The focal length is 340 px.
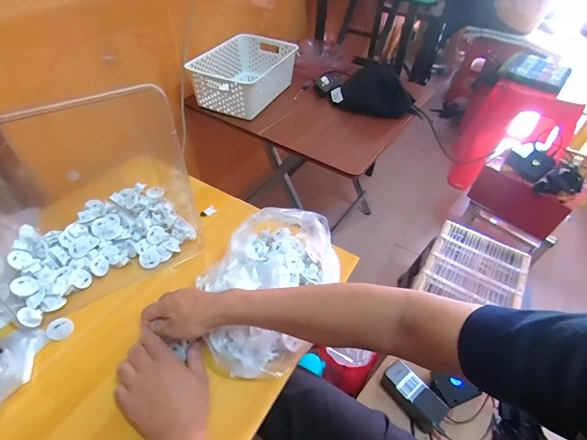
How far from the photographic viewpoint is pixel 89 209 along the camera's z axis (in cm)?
60.3

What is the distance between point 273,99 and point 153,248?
584 millimetres

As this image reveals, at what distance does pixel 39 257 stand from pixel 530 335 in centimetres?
66.3

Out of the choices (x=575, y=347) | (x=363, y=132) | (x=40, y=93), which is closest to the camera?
(x=575, y=347)

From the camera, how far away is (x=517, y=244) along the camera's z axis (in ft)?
4.250

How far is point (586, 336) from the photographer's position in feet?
0.783

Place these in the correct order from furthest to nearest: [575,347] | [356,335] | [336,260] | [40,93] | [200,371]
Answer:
[40,93]
[336,260]
[200,371]
[356,335]
[575,347]

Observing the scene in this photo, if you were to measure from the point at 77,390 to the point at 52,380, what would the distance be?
36 millimetres

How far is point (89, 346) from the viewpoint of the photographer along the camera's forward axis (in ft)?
1.676

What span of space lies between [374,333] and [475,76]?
220.2cm

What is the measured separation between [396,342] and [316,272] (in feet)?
0.774

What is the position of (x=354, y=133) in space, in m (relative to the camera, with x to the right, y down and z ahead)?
(0.180, -0.256, 1.006)

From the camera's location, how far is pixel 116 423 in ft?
1.526

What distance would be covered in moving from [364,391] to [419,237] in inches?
33.10

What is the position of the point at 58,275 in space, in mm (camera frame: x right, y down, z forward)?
(-374, 88, 539)

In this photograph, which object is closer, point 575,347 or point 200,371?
point 575,347

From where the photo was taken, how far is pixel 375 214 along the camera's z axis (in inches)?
56.04

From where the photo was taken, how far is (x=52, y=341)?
0.496 meters

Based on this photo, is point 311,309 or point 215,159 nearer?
point 311,309

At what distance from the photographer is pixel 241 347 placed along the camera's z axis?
48.7cm

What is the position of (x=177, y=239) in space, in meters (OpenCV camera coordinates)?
(-0.210, 0.036, 0.613)

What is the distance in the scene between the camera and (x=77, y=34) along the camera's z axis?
707 mm

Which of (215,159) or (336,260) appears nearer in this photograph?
(336,260)
